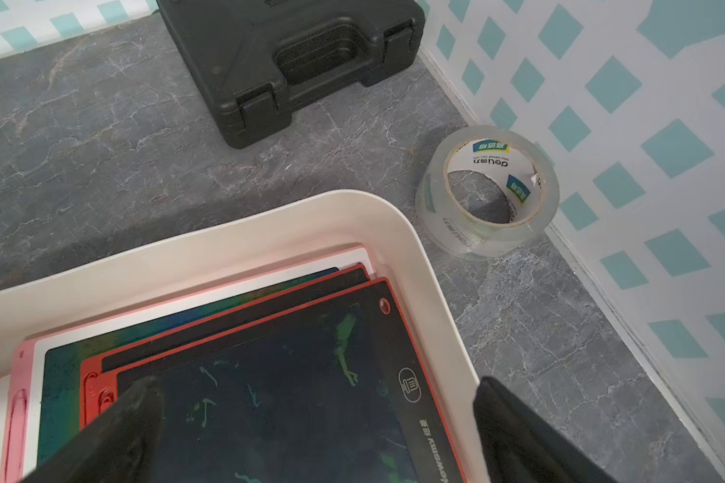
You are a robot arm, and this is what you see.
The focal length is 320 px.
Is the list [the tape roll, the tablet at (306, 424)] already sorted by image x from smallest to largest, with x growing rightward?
no

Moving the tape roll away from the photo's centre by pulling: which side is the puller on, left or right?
right

